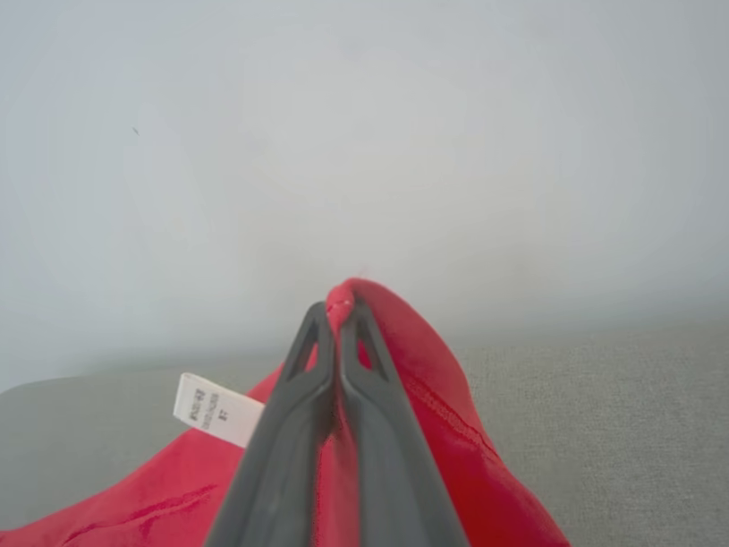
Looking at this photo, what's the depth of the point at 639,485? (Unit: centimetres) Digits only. 26.3
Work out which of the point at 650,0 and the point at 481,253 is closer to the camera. point at 650,0
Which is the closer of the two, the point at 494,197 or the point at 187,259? point at 494,197
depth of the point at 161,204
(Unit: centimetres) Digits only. 54.0
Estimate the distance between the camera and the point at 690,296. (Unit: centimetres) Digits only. 47.9
